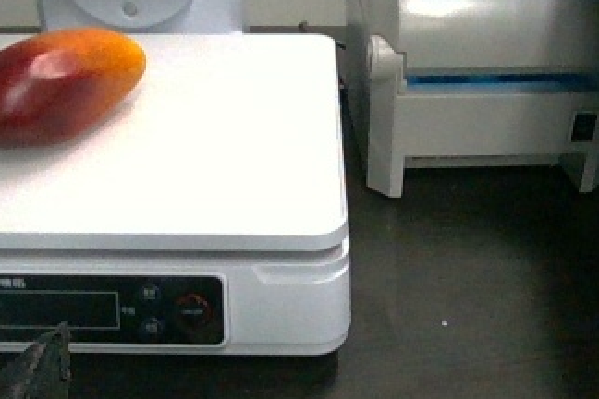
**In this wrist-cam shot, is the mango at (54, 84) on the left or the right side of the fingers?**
left

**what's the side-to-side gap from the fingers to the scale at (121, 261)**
left: 0.098 metres

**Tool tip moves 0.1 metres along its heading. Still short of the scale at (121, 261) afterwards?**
yep

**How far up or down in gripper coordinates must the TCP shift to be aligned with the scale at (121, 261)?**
down: 0.142 metres

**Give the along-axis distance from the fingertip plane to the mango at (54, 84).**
0.291 metres

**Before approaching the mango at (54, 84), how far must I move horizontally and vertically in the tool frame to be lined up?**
left: 0.143 metres / down: 0.083 metres

